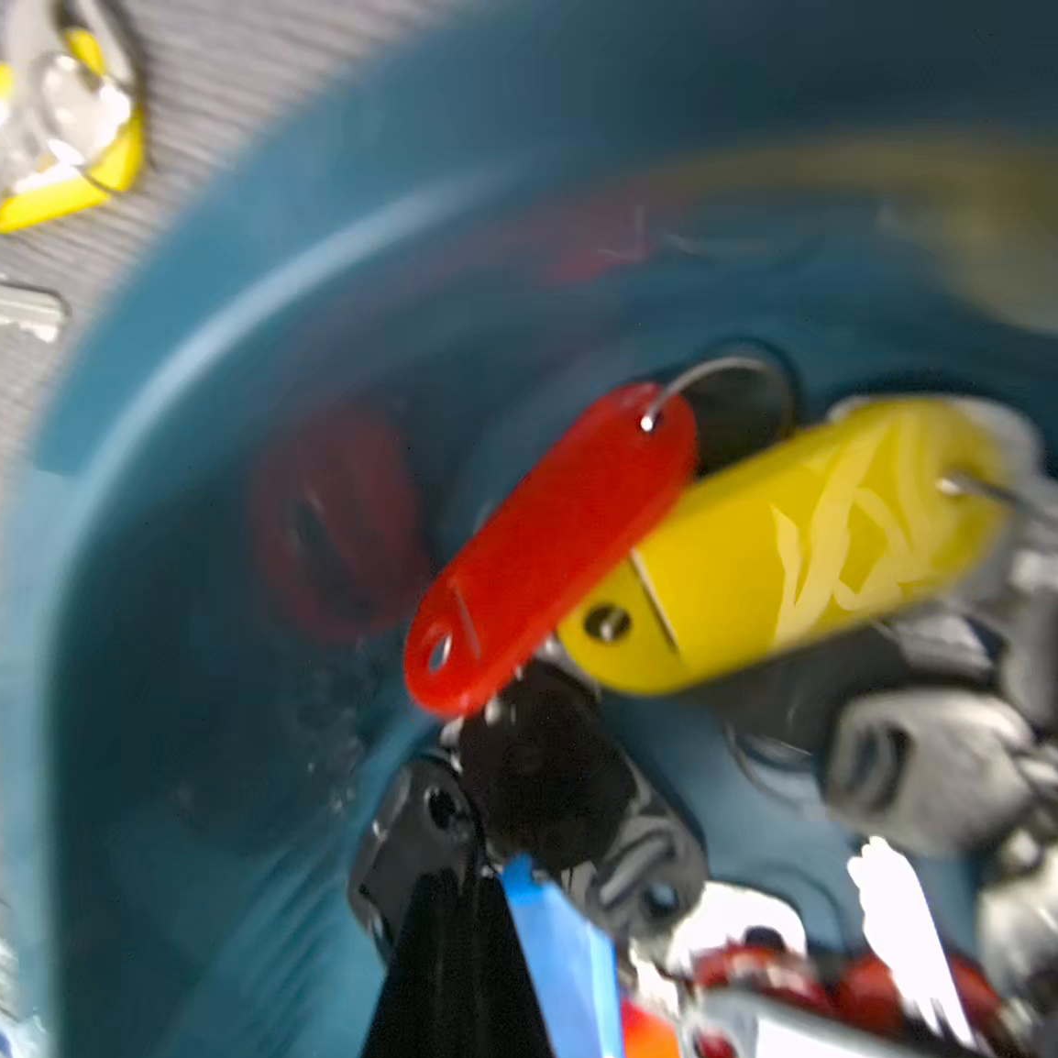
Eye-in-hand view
With 12 o'clock as straight ahead, which is closer to the direction of the yellow tag seen at (823, 533) for a viewer in front of the camera looking back at it: 9 o'clock or 3 o'clock?
9 o'clock
Which would survive longer if the image were gradually cropped from the left: the yellow tag seen at (823, 533) or the red-tagged key seen at (603, 464)?
the yellow tag
